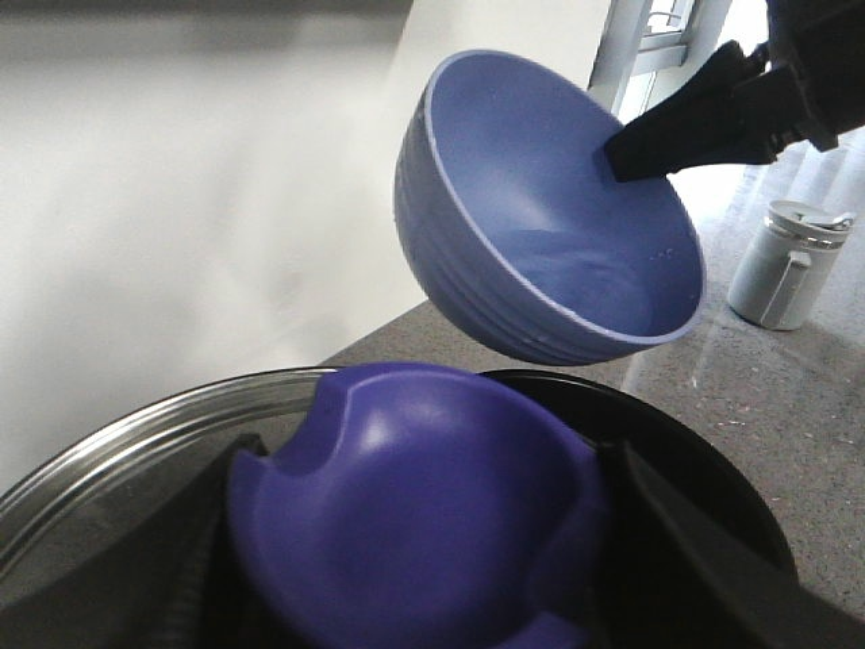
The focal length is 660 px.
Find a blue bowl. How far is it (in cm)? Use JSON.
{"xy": [430, 513], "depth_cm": 10.0}
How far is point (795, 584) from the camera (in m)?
0.07
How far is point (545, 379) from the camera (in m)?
0.34
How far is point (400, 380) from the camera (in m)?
0.12
